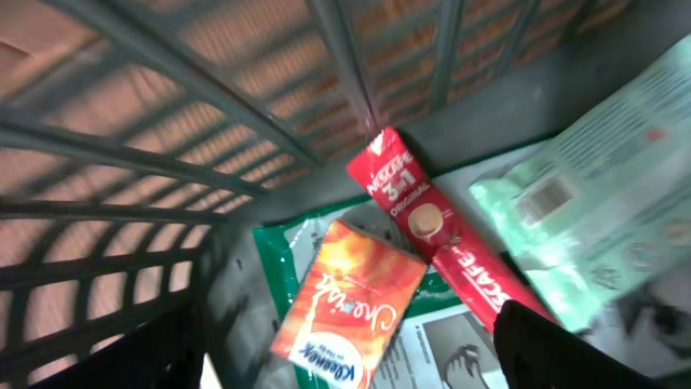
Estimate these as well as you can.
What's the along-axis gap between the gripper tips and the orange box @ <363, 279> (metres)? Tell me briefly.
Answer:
About 0.062 meters.
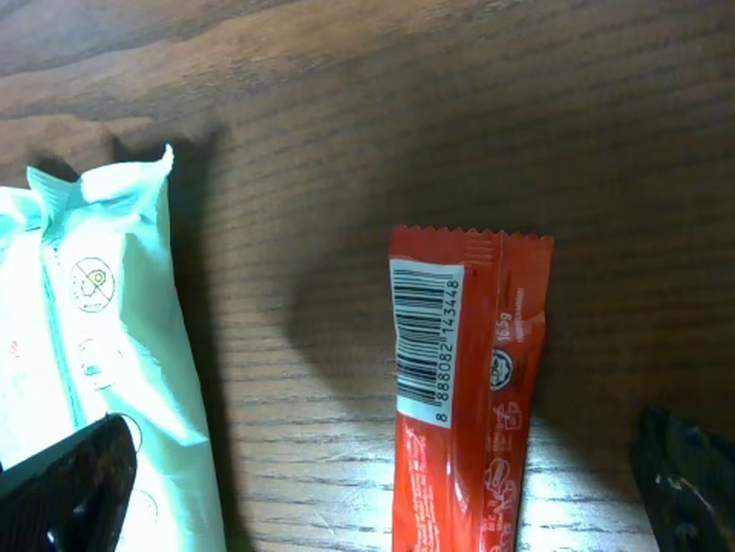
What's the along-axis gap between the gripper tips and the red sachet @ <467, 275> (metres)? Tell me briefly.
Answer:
About 0.019 meters.
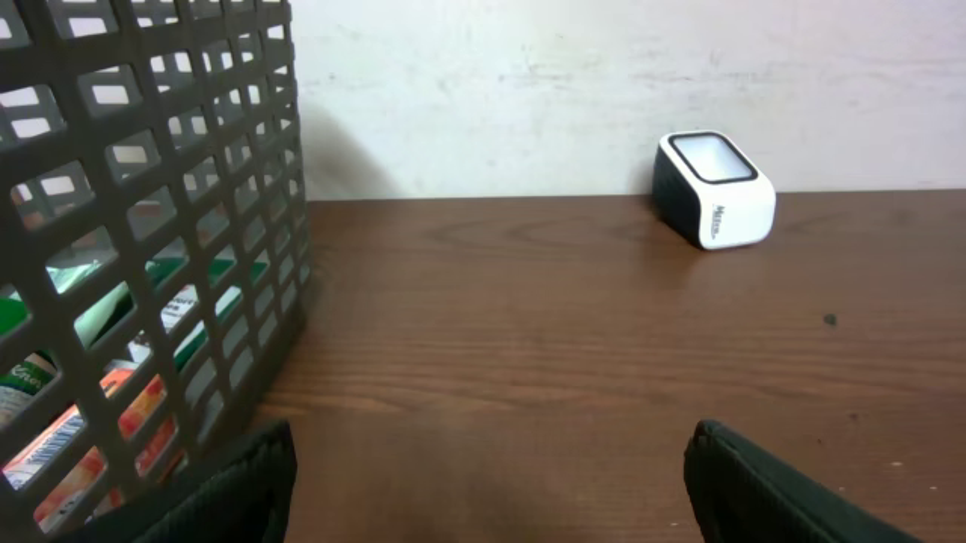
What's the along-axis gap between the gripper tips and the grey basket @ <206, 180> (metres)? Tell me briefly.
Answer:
About 0.154 meters.
